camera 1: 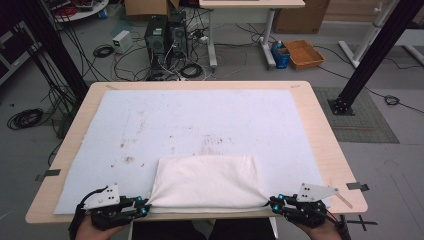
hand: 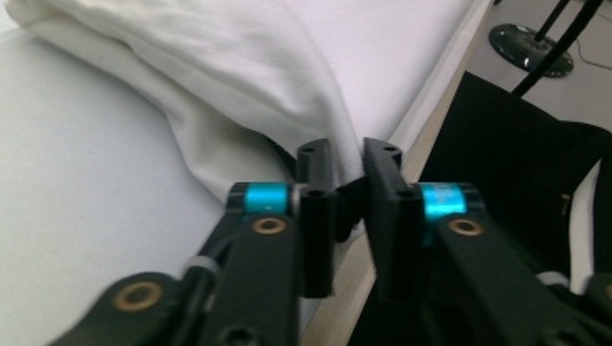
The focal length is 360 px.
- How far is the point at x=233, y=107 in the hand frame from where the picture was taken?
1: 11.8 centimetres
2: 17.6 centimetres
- 1
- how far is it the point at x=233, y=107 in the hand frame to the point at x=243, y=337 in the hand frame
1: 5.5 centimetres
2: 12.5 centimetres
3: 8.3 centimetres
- 3
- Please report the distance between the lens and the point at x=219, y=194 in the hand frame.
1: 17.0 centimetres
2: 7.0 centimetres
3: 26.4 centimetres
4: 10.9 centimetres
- 4
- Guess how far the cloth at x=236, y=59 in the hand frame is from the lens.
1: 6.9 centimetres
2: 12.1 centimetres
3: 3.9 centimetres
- 2
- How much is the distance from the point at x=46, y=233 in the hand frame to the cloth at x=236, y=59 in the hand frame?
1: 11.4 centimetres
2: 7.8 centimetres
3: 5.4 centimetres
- 2
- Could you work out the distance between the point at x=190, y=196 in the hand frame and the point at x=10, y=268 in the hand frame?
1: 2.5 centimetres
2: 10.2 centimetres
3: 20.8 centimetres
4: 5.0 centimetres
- 4
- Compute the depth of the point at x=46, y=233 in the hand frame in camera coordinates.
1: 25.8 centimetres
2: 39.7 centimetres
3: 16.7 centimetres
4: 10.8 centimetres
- 4
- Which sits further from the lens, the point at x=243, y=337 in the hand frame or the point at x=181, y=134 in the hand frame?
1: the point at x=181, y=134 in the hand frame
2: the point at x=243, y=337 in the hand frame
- 1
